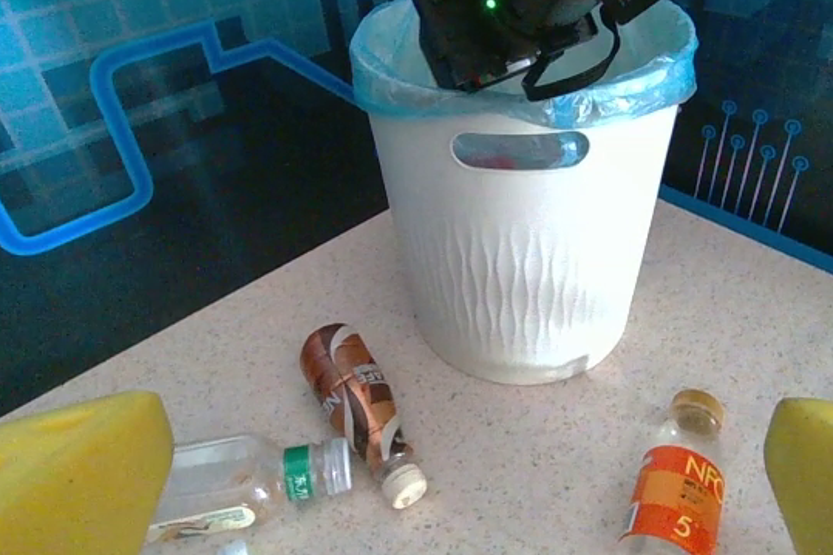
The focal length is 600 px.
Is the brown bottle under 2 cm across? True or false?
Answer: False.
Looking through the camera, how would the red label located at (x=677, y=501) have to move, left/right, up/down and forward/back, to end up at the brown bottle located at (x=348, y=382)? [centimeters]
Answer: left 24 / up 5 / forward 10
